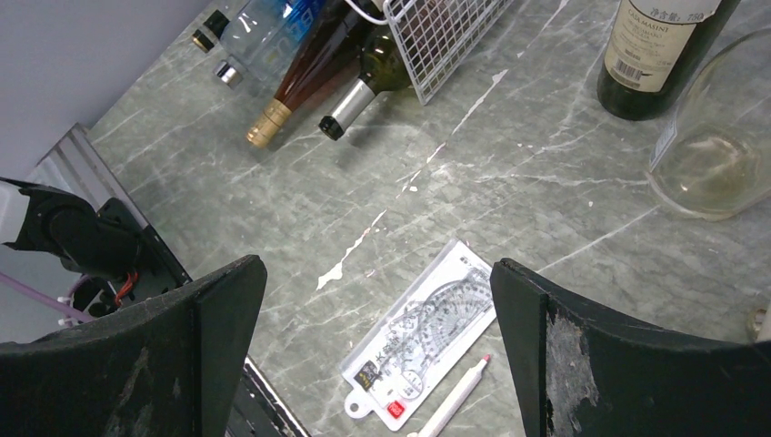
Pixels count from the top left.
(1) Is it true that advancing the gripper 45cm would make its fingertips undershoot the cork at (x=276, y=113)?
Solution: Nope
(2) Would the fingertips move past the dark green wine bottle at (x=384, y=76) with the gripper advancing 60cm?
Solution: Yep
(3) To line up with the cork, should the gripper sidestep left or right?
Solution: Left
